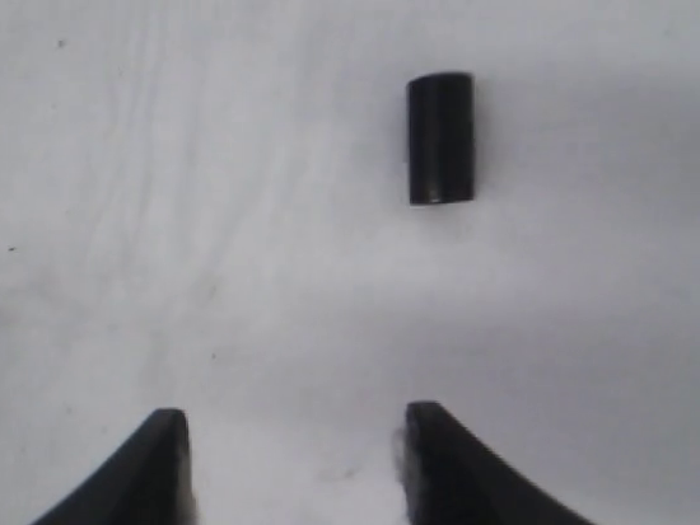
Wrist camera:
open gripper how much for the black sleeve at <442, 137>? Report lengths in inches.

Approximately 0.7 in

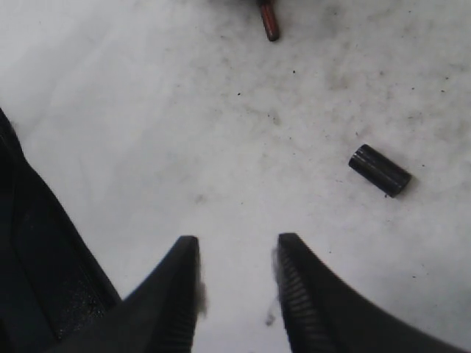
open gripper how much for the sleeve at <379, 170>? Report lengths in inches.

Approximately 0.7 in

